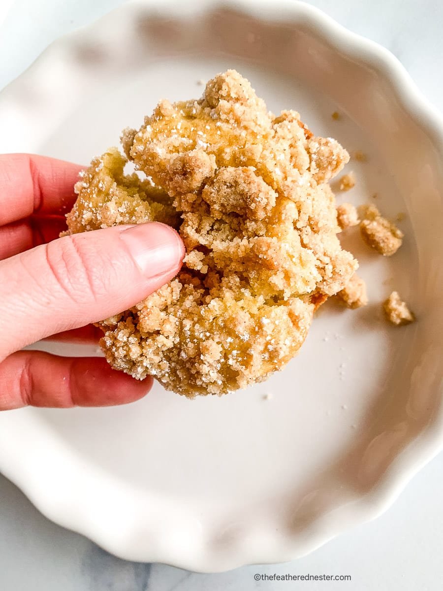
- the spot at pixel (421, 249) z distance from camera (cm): 20.6
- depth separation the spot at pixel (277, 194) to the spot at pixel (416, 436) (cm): 4.0
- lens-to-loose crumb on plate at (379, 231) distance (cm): 20.3
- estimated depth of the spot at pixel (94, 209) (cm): 16.5
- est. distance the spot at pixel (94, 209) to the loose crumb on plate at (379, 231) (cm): 8.2
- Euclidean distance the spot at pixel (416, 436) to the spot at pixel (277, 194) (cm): 8.2
